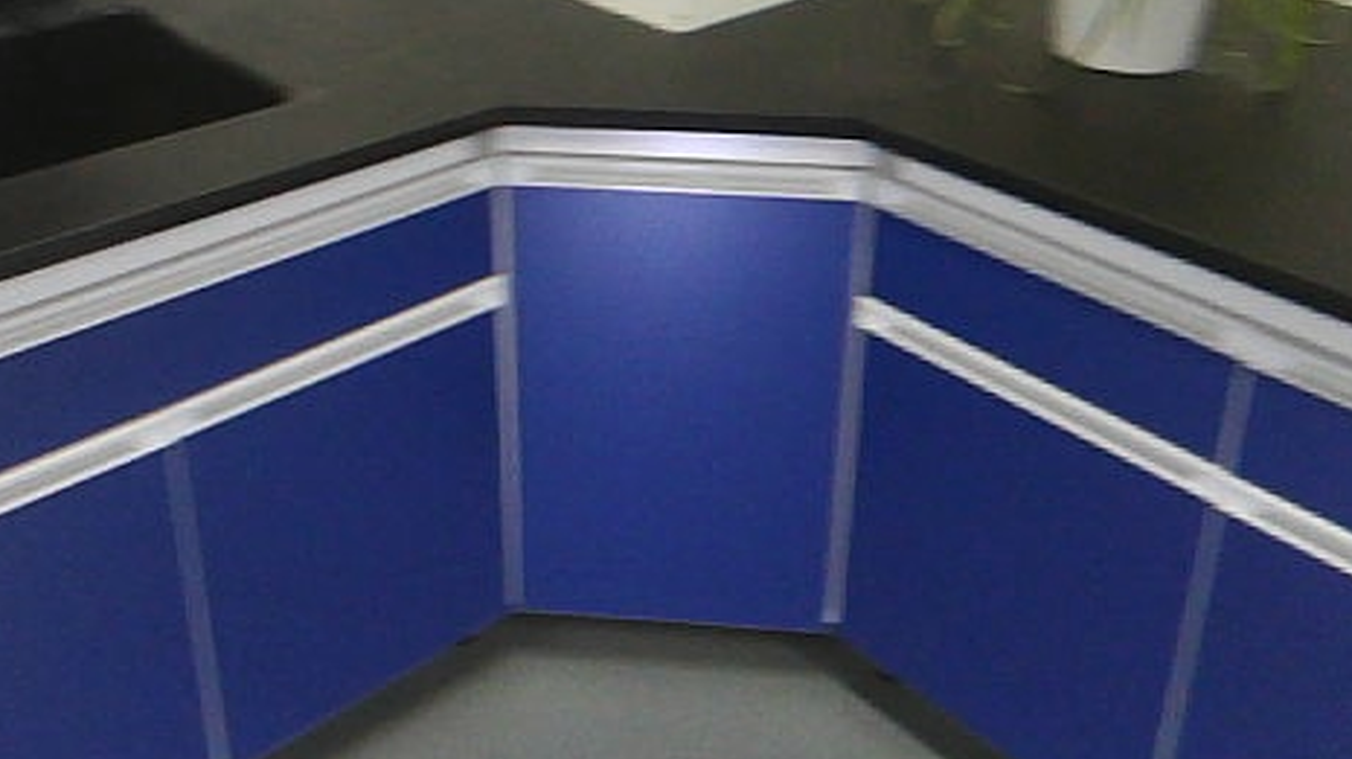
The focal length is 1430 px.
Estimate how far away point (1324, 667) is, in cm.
121.1
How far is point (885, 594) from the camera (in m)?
1.609
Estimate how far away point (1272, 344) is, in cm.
117.2
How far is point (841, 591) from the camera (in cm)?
165.7
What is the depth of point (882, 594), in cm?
161.3
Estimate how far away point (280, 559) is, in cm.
149.2
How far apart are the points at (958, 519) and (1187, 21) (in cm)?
63.7
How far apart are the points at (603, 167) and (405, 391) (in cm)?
32.2
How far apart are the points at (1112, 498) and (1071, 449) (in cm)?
5.7
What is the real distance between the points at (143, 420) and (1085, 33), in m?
1.022
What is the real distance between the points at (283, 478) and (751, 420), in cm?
51.8
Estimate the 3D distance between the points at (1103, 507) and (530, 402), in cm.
61.5
